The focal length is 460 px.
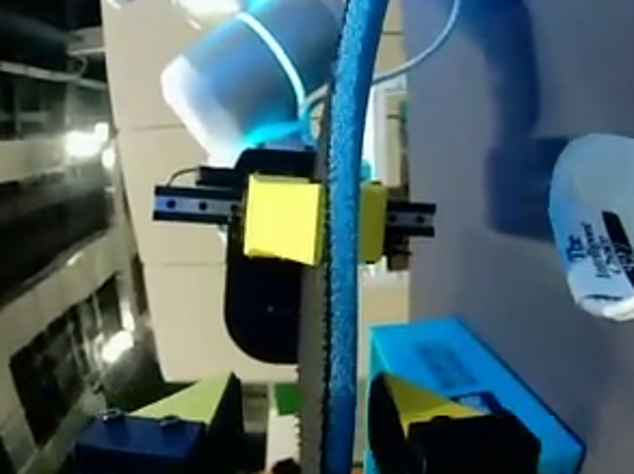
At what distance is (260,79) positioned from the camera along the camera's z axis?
1.169 ft

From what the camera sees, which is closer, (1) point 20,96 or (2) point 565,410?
(2) point 565,410

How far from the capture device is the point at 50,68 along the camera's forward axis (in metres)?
4.98

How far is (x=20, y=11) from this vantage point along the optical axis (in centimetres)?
420.2

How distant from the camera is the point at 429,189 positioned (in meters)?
0.81

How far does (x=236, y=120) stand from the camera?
36.3 centimetres

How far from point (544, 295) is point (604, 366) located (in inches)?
4.68

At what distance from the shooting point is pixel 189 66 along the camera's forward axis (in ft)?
1.16

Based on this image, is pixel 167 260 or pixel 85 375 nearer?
pixel 167 260

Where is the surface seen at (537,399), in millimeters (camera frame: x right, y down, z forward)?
(231, 174, 420)

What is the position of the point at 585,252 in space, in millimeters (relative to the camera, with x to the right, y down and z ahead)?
(73, 5, 110)

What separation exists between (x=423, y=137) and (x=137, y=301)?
21.955 ft

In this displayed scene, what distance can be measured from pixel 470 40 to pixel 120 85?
1920mm

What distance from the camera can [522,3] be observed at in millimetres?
396

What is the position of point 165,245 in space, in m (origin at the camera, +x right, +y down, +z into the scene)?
(-0.816, 0.054, 2.379)

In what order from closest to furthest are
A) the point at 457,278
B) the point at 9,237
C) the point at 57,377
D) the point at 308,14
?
1. the point at 308,14
2. the point at 457,278
3. the point at 9,237
4. the point at 57,377

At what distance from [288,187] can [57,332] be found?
650.8 cm

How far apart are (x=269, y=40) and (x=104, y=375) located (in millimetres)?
7488

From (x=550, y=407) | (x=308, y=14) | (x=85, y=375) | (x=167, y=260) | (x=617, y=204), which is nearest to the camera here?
(x=617, y=204)

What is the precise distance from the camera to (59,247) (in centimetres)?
553.6

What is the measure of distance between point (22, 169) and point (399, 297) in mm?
4757

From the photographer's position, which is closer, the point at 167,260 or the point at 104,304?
the point at 167,260

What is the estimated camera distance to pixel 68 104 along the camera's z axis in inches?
218.44
